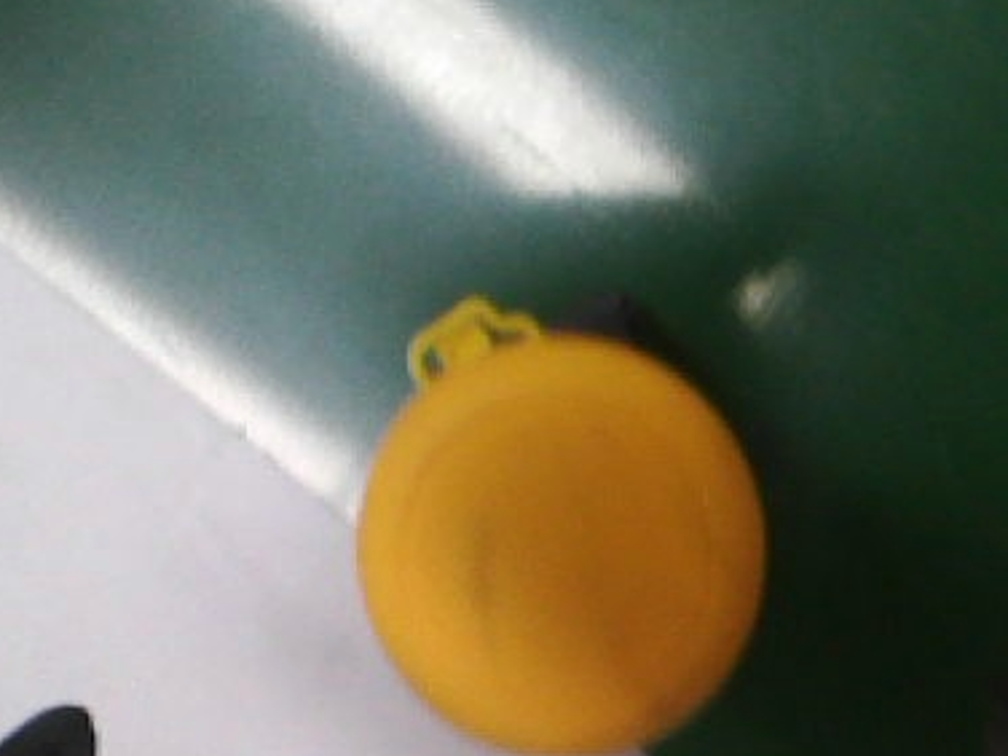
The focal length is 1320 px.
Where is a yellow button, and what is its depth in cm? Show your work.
Location: (558, 518)
Edge pixels: (561, 336), (561, 754)
Apparent size = 754 - 336 = 418 px
True size: about 3.7 cm
Distance from the camera = focal length * true size / apparent size = 1320 * 3.7 / 418 = 11.7 cm
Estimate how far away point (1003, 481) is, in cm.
18.7
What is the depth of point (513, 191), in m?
0.19
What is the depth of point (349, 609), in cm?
27.2
